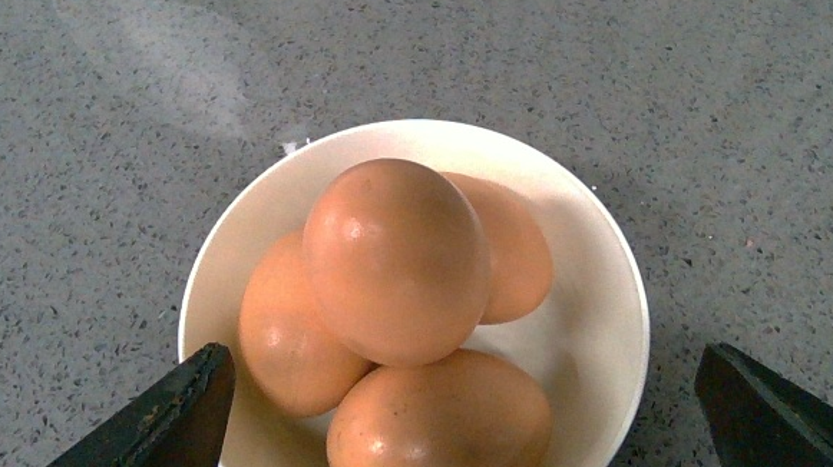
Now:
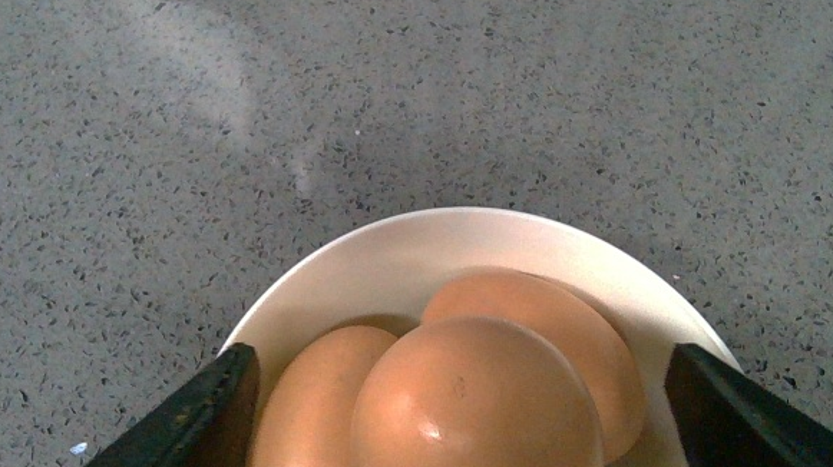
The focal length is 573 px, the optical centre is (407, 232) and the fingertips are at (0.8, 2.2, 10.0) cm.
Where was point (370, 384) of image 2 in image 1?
[310, 214]
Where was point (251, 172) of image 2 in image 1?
[236, 128]
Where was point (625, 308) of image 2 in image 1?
[537, 196]
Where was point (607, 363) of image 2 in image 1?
[515, 228]
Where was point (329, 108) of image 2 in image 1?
[300, 73]
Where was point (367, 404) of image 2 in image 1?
[308, 229]
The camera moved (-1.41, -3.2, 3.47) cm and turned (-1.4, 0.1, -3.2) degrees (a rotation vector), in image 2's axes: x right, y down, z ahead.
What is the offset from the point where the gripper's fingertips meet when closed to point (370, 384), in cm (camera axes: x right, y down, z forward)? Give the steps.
In image 1: (310, 214)
Lens distortion: small
With the camera's turn undone = (310, 214) rotated by (1.4, -0.1, 3.2) degrees = (310, 195)
Parallax in y = 195 - 384 = -189 px
Pixels from centre = 195 - 232 = -37 px
Depth = (focal length * move down - pixels from centre * move ahead) / parallax = (573 * (-3.2) - (-37) * 3.47) / (-189) = (-1833.6 - (-128.39)) / (-189) = -1705.21 / (-189) = 9.0 cm
Right of the camera = (x - centre x) * depth / focal length = (370 - 407) * 9.0 / 573 = -0.6 cm
Down from the camera = (y - centre y) * depth / focal length = (384 - 232) * 9.0 / 573 = 2.4 cm
Offset = (right, down, depth) - fingertips = (-0.6, 2.4, 9.0) - (0.8, 2.2, 10.0) = (-1.4, 0.2, -1.0) cm
Would closing now pinch that exact spot? yes
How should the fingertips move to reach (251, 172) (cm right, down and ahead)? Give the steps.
In image 1: (236, 128)
Lens distortion: small
With the camera's turn undone = (236, 128) rotated by (1.4, -0.1, 3.2) degrees = (241, 104)
Parallax in y = 104 - 172 = -68 px
Pixels from centre = 104 - 232 = -128 px
Depth = (focal length * move down - pixels from centre * move ahead) / parallax = (573 * (-3.2) - (-128) * 3.47) / (-68) = (-1833.6 - (-444.16)) / (-68) = -1389.44 / (-68) = 20.4 cm
Right of the camera = (x - centre x) * depth / focal length = (251 - 407) * 20.4 / 573 = -5.6 cm
Down from the camera = (y - centre y) * depth / focal length = (172 - 232) * 20.4 / 573 = -2.1 cm
Offset = (right, down, depth) - fingertips = (-5.6, -2.1, 20.4) - (0.8, 2.2, 10.0) = (-6.4, -4.3, 10.4) cm
Would closing now pinch that exact spot? no
